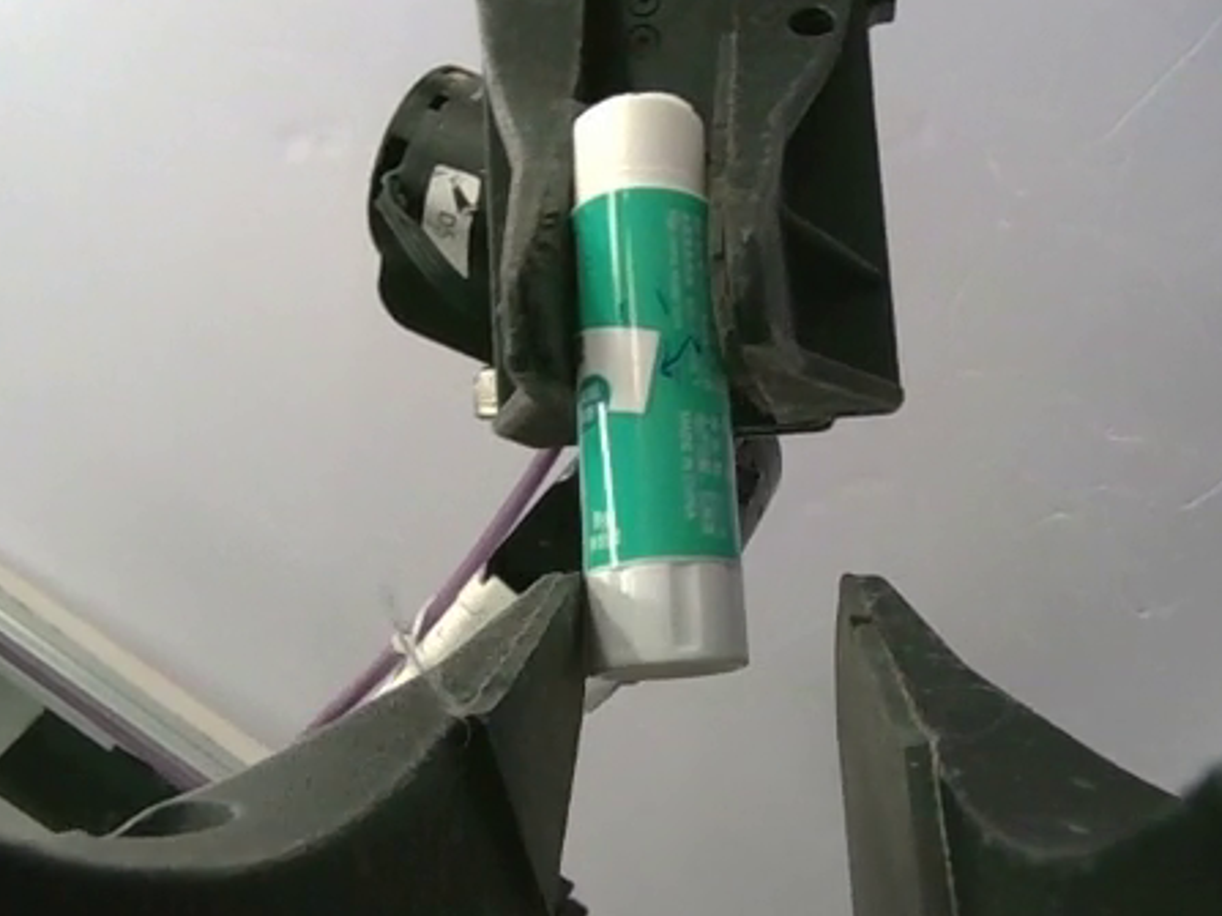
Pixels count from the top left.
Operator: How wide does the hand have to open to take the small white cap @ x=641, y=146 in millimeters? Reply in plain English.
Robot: Best guess: 17 millimetres.
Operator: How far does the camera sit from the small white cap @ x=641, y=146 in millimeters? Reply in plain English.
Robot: Around 150 millimetres.
